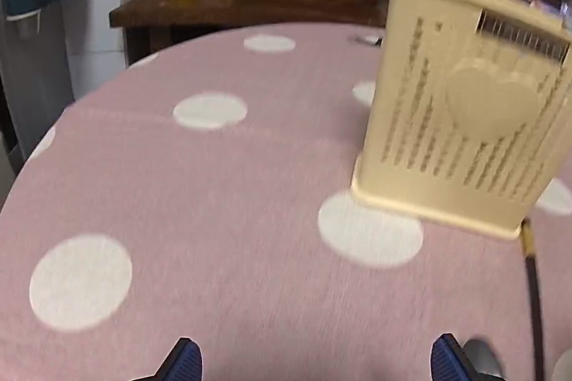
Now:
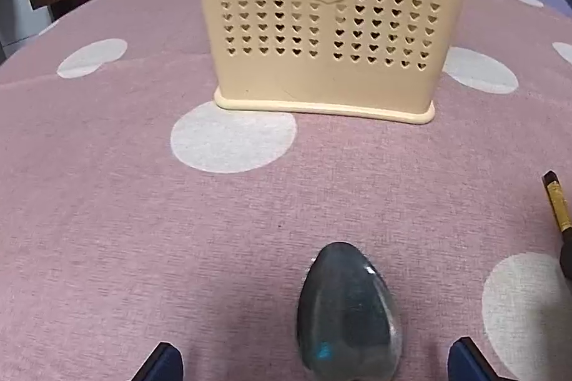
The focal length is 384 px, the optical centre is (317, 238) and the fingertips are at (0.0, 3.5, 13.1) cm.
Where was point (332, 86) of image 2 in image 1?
[453, 201]
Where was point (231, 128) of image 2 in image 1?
[371, 223]
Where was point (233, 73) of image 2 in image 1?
[377, 176]
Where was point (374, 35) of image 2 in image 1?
[498, 169]
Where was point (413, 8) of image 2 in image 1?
[532, 154]
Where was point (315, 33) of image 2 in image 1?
[457, 160]
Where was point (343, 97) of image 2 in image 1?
[459, 211]
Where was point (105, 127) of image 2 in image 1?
[247, 195]
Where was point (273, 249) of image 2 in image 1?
[418, 334]
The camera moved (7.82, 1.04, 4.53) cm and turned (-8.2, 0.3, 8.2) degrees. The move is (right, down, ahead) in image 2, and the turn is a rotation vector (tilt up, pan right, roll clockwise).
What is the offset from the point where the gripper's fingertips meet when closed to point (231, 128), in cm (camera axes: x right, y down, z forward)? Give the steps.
In image 1: (371, 223)
Lens distortion: small
Without the rotation = (371, 223) rotated by (8.2, -0.3, -8.2) degrees = (363, 160)
Disparity in x = 363 - 231 = 132 px
Pixels from centre = 363 - 317 = 46 px
Depth = (focal length * move right - pixels from centre * move ahead) / disparity = (384 * 7.82 - 46 * 4.53) / 132 = (3002.88 - 208.38) / 132 = 2794.5 / 132 = 21.2 cm
Right of the camera: about -4.9 cm
Down from the camera: about -6.3 cm
From the fingertips = (right, down, depth) - fingertips = (-4.9, -6.3, 21.2) - (0.0, 3.5, 13.1) = (-4.9, -9.8, 8.1) cm
Would closing now pinch that exact spot? no
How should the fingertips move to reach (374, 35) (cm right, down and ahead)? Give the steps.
In image 1: (498, 169)
Lens distortion: too large to triangulate
Depth: about 17.6 cm
Right of the camera: about 2.9 cm
Down from the camera: about -10.5 cm
From the fingertips = (right, down, depth) - fingertips = (2.9, -10.5, 17.6) - (0.0, 3.5, 13.1) = (2.9, -14.0, 4.5) cm
Would closing now pinch that exact spot? no
